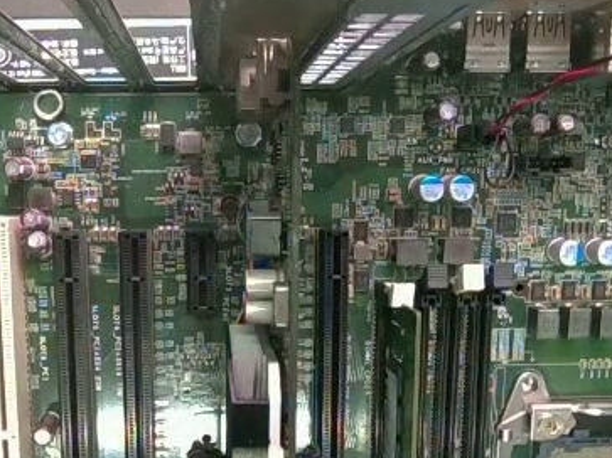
(1) What distance separates the motherboard located at 177,175 from the camera? (Unit: centimeters)
Solution: Approximately 20.6 centimeters.
(2) What's the z-distance of the spot at pixel 166,371 from the camera? (Unit: centimeters)
Solution: That's 20.9 centimeters.
(3) Given the spot at pixel 370,164 and the spot at pixel 95,71, return the one closer to the camera.
Solution: The spot at pixel 95,71, I think.
(4) Please tell me the depth of the spot at pixel 321,221 as seen from the camera. (Unit: centimeters)
Solution: Somewhere near 21.4 centimeters.
